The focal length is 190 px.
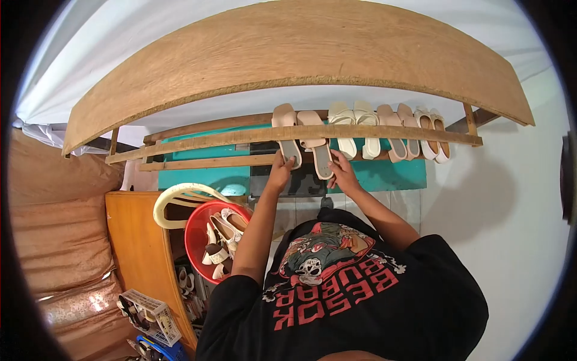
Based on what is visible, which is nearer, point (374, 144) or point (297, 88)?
point (374, 144)

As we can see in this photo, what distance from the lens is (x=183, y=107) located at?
746mm

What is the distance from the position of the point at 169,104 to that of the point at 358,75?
0.266 m

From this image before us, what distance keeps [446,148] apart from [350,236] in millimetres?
613

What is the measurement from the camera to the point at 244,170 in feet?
2.847

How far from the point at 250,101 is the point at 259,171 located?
0.346 m

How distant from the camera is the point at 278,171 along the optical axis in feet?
1.741

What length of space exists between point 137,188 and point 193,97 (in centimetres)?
227.2

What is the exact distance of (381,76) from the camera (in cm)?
18.7

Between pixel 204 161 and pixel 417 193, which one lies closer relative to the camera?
pixel 204 161

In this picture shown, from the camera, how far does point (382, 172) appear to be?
0.813 m

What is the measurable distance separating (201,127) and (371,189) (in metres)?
0.836

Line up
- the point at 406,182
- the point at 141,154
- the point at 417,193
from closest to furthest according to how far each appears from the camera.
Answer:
the point at 141,154 → the point at 406,182 → the point at 417,193

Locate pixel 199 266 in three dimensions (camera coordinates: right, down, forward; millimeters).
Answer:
(-522, 490, 857)

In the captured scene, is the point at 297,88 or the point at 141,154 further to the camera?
the point at 297,88

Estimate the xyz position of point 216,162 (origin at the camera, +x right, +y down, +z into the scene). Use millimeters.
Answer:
(-306, -64, 695)

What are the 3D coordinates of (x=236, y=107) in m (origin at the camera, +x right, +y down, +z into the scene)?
(-0.246, -0.306, 0.737)

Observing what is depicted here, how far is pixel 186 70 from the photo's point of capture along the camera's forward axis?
0.213 meters

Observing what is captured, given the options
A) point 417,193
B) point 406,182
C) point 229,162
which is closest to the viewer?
point 229,162

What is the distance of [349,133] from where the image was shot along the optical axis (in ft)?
1.385

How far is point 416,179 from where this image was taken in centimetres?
78.5

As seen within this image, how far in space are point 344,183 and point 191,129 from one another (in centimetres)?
68.1

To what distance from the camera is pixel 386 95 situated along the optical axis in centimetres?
64.7
